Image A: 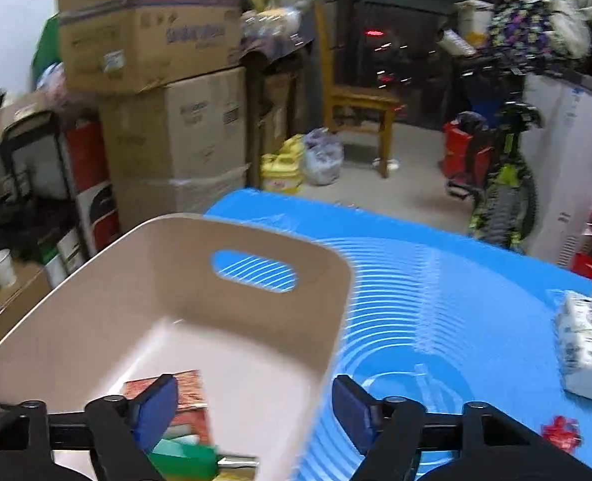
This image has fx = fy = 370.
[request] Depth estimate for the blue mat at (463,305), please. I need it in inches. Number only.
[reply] 17.5
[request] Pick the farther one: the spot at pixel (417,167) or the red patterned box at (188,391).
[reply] spot at pixel (417,167)
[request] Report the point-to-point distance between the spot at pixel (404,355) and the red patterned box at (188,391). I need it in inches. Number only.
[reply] 9.1
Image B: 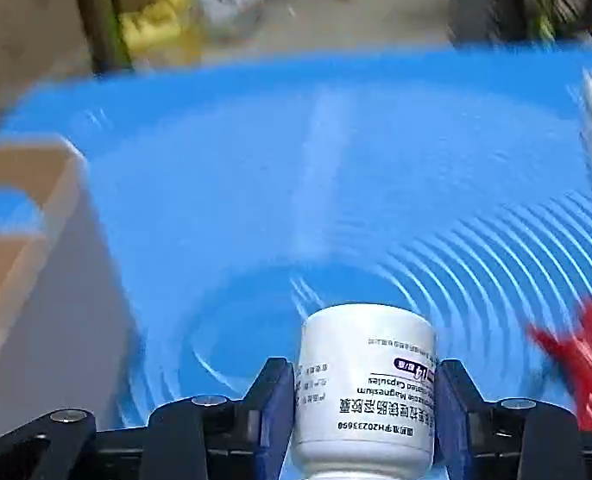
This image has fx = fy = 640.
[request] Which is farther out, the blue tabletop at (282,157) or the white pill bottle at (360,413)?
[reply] blue tabletop
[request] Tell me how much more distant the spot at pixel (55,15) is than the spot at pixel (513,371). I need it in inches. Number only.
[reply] 32.0
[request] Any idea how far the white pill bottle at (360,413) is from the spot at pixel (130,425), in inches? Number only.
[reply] 9.6
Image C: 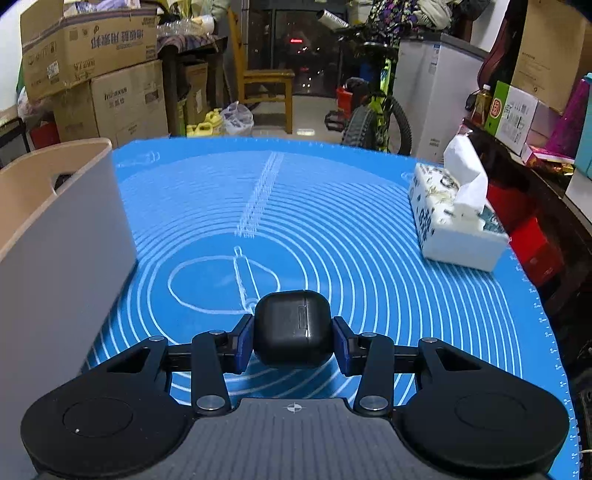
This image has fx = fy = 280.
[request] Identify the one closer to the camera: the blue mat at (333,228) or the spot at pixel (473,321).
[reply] spot at pixel (473,321)
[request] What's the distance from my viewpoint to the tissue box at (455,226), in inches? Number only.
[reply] 9.2
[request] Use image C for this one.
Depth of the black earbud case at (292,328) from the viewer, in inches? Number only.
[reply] 4.8
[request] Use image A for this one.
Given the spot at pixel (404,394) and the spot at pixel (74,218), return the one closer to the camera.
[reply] spot at pixel (404,394)
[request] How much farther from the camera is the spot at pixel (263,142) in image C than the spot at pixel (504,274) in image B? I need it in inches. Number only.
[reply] 4.2
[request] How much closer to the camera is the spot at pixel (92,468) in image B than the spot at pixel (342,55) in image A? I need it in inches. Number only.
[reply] 102.2
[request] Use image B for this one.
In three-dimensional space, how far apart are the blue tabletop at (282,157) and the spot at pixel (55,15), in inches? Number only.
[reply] 34.0
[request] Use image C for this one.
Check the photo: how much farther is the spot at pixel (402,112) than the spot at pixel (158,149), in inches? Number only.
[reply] 26.9
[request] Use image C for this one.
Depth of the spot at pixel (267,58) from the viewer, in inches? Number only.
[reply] 91.8
